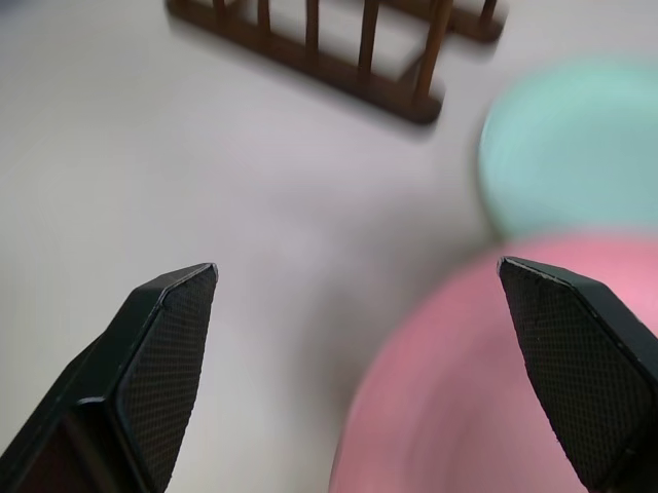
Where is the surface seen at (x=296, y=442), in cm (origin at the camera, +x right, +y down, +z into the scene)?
(-1.1, 7.6, 15.6)

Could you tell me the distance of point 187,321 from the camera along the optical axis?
0.080 m

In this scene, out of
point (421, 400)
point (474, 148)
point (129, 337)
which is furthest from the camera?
point (474, 148)

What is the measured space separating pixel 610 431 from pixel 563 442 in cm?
1.4

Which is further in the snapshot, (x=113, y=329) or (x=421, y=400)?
(x=421, y=400)

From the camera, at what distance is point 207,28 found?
11.43 inches

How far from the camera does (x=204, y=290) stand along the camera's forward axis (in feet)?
0.302

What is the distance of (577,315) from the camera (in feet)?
0.236

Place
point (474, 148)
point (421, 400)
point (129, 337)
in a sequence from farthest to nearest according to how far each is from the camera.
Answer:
point (474, 148)
point (421, 400)
point (129, 337)

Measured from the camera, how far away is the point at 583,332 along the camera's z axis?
0.230 ft

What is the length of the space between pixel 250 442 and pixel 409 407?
0.063 meters

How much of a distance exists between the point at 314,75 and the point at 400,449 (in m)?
0.224

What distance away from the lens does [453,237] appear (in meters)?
0.212

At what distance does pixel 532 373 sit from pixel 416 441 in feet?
0.248

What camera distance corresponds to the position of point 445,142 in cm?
25.1

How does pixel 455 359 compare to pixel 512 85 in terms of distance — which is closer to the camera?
pixel 455 359

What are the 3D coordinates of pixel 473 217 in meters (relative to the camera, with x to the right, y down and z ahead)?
(0.081, -0.016, 0.220)

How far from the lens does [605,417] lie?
0.065 m

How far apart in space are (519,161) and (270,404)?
193 mm

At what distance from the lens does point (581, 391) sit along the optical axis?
0.232 feet

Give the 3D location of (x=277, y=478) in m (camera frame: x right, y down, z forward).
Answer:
(-0.018, 0.085, 0.148)

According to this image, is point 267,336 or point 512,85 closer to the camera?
point 267,336
